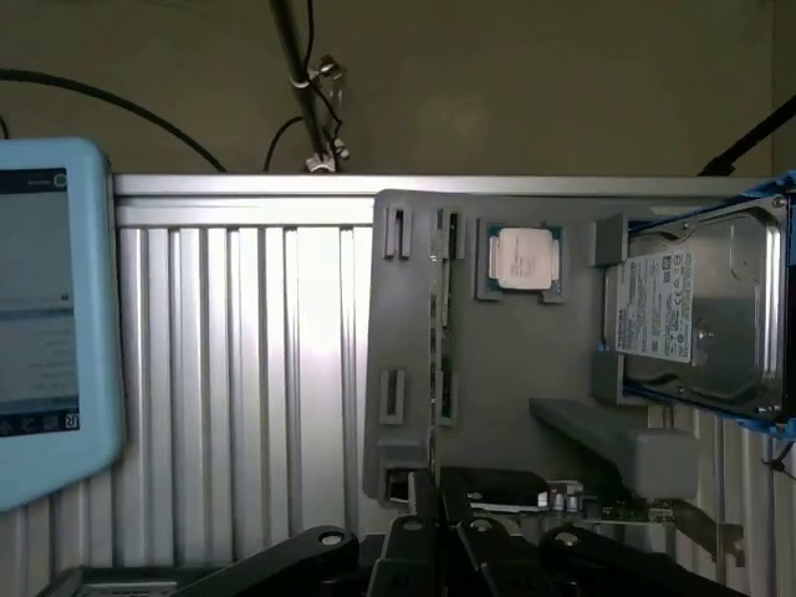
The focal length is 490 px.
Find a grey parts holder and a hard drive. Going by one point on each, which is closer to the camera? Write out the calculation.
Grey parts holder: pixel (474, 353), depth ≈ 34.8 cm
Hard drive: pixel (698, 295), depth ≈ 25.4 cm
Compare the depths: 25.4 < 34.8
Answer: hard drive
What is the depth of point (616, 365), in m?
0.321
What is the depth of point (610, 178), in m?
0.367
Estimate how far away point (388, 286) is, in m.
0.344
